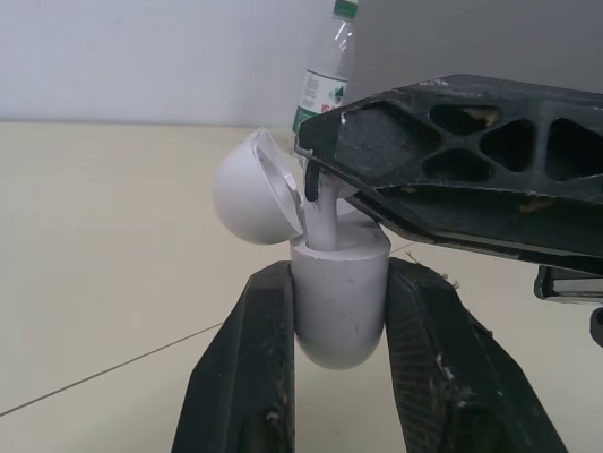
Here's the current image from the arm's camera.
Please determine how far apart the surface at 192,340 and the surface at 459,165 are.

Roughly 0.215 meters in a straight line.

Please determine how far apart the surface at 368,267 and the surface at 313,214 are.

Roughly 0.014 meters in a straight line.

Please determine how far apart the surface at 427,295 and the surface at 338,364 are.

Roughly 0.025 meters in a straight line.

